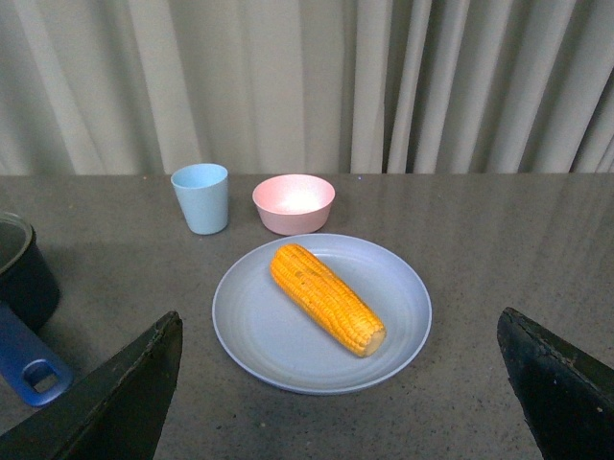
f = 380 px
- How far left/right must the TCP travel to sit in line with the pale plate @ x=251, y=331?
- My estimate is 6.5 cm to the left.
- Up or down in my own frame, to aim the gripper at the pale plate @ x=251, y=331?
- It's down.
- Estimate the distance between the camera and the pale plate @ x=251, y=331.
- That's 38.7 cm.
